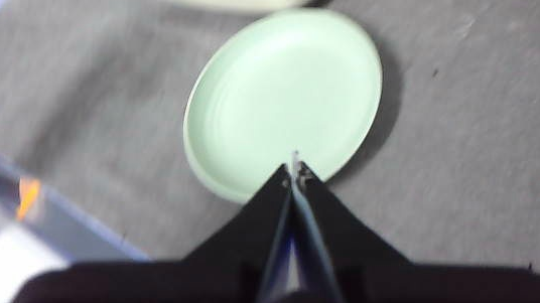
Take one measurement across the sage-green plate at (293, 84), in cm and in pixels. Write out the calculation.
Physical size ≈ 19.8 cm
Edges: (183, 128), (381, 74)
Size in the image = √((381 − 183)² + (128 − 74)²) = 205 px
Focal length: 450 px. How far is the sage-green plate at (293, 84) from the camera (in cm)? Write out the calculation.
Distance from the camera = focal length × physical size ÷ size in the image = 450 × 19.8 ÷ 205 = 43.5 cm
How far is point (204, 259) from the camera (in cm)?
7.9
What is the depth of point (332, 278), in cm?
7.6
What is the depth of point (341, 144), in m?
0.386
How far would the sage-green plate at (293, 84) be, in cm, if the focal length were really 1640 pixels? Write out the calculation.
Distance from the camera = focal length × physical size ÷ size in the image = 1640 × 19.8 ÷ 205 = 158.4 cm
